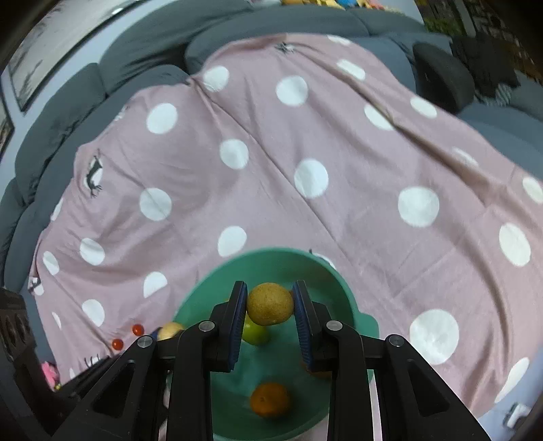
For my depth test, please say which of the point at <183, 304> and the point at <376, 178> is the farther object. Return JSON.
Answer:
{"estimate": "point at <376, 178>"}
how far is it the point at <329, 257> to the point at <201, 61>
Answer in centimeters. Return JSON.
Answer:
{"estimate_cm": 58.3}
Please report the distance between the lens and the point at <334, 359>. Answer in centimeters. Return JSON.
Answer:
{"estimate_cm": 6.6}
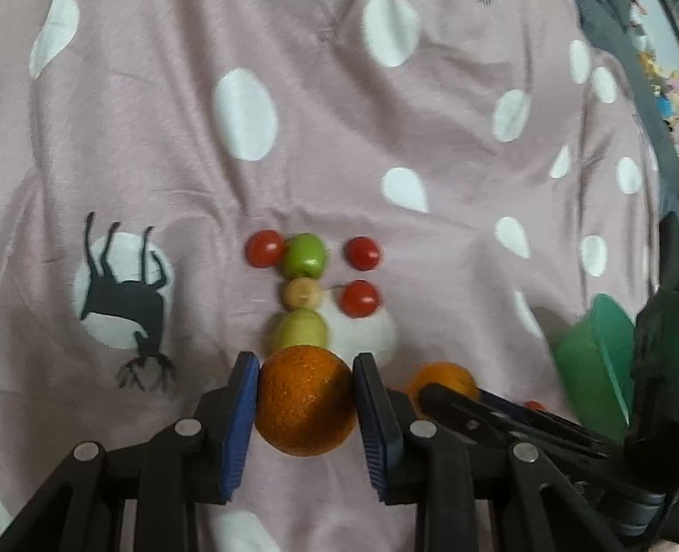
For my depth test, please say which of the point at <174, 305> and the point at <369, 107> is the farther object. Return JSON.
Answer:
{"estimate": "point at <369, 107>"}
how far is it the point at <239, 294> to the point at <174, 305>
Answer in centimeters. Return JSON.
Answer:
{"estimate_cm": 5.2}
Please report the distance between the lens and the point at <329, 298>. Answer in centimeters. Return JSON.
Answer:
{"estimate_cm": 26.2}
